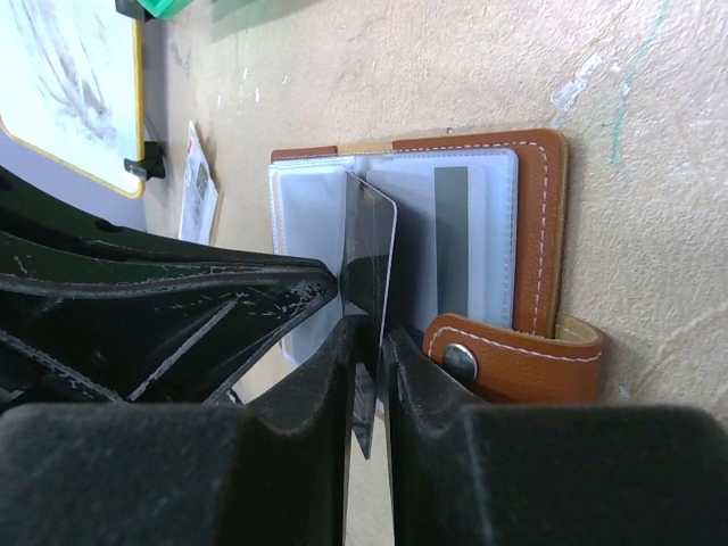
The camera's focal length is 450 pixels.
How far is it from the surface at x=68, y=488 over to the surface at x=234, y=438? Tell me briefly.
About 12 millimeters.

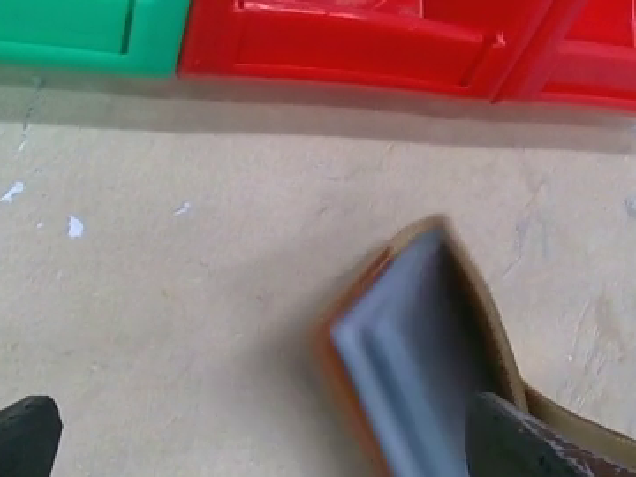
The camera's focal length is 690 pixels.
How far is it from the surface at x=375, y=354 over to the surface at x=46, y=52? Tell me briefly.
About 147 millimeters.

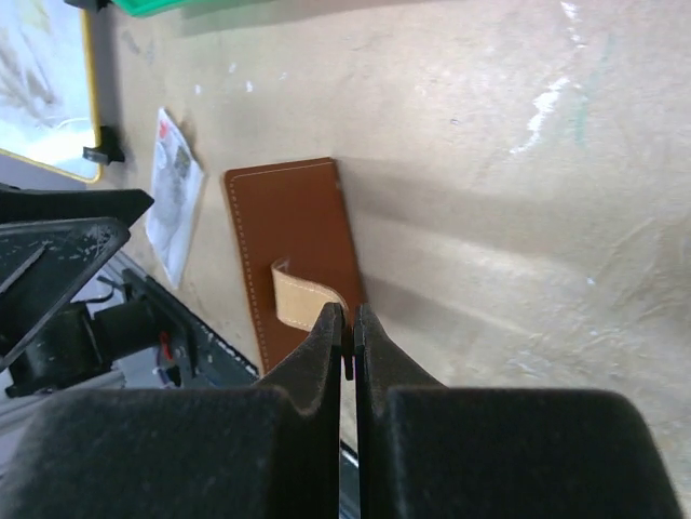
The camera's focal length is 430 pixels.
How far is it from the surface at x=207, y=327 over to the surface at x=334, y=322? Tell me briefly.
About 352 millimeters.

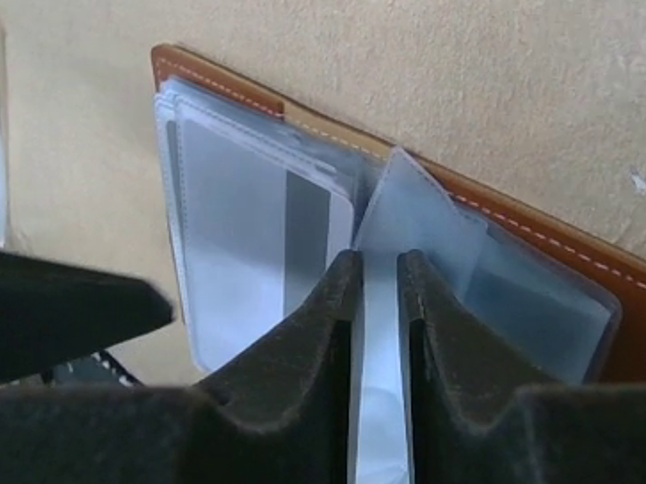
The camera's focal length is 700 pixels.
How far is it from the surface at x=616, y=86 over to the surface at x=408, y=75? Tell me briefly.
About 45 millimeters.

